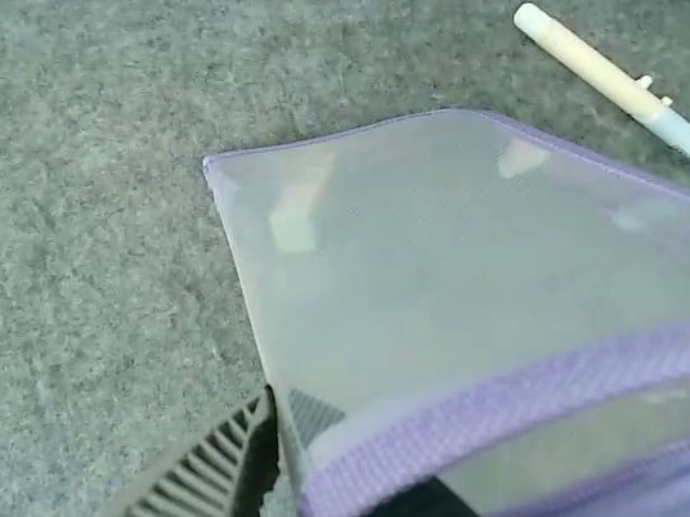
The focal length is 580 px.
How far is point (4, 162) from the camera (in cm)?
27.3
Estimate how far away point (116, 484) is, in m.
0.27
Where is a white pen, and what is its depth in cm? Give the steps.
Position in the image: (617, 84)
Edge pixels: (623, 109), (648, 76)
Size in the image = √((648 − 623)² + (109 − 76)²) = 41 px
True size ≈ 2.0 cm
Depth = focal length × true size / size in the image = 580 × 2.0 / 41 = 28.3 cm
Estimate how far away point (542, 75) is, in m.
0.28
